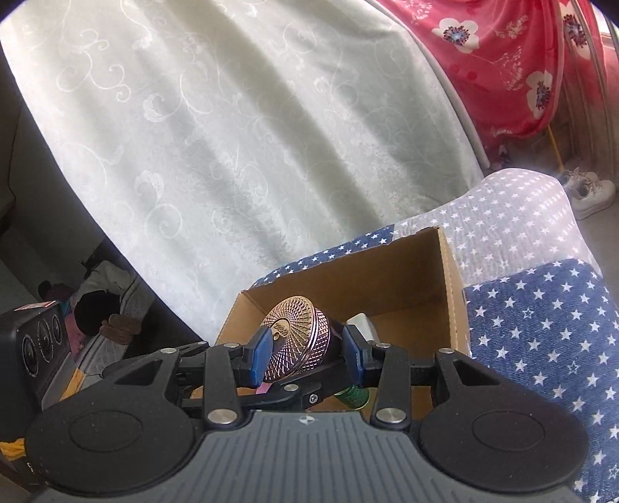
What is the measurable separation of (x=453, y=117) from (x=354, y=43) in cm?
44.2

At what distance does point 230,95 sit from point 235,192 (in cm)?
36.0

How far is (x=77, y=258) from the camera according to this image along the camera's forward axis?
2.71m

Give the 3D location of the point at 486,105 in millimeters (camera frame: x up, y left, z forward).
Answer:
(676, -765, 922)

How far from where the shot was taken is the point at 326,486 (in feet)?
0.12

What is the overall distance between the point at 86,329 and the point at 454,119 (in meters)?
2.31

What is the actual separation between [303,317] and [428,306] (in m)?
0.26

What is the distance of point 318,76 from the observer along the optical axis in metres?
0.81

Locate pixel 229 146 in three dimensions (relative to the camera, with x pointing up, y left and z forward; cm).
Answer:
(27.1, 17.9, 61.4)

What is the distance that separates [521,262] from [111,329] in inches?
77.66

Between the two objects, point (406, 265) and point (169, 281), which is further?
point (169, 281)

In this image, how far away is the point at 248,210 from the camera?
0.68 meters

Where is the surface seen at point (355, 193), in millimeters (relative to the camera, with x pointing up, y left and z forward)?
(245, -168, 983)

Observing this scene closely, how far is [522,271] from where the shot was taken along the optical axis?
290 mm

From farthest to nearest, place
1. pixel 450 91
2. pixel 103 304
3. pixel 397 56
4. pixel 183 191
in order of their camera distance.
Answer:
pixel 103 304, pixel 450 91, pixel 397 56, pixel 183 191

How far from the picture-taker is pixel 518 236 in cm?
32.4

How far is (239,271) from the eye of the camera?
0.69 metres

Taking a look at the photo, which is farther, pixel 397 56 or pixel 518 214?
pixel 397 56

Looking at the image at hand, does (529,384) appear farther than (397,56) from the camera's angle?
No

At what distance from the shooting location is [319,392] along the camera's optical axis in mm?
130

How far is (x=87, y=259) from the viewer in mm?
2691

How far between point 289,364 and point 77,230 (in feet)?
11.20

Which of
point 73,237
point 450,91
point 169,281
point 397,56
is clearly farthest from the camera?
point 73,237
